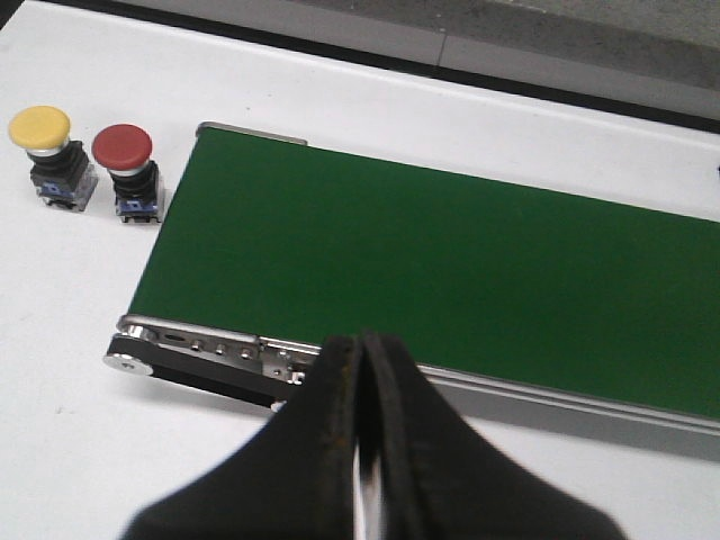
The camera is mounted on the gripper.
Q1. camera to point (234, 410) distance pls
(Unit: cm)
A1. 36.0 cm

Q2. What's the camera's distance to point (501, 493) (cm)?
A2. 6.4 cm

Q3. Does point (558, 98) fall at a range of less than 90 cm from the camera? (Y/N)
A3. Y

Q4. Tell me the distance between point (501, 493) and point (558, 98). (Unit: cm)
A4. 55.2 cm

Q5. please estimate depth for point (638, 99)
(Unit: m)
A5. 0.542 m

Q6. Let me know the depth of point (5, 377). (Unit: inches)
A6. 14.0 in

